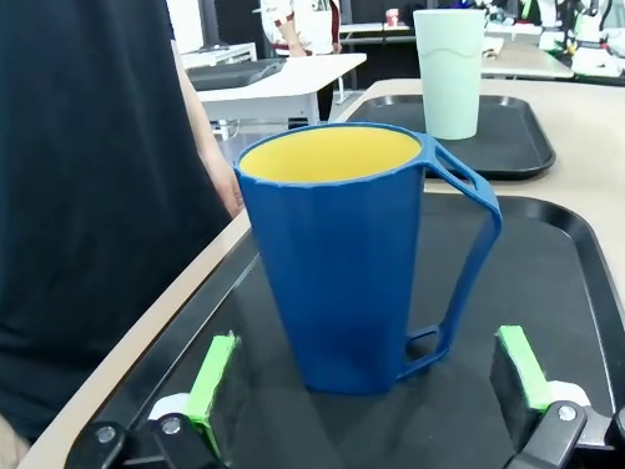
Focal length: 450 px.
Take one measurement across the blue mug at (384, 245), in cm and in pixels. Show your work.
Physical span ≈ 12.5 cm
Endpoints: (346, 123), (423, 369)
Apparent span = √((423 − 346)² + (369 − 123)²) = 258 px
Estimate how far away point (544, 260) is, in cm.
29.9
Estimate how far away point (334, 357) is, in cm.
19.2
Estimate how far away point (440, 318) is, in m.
0.254
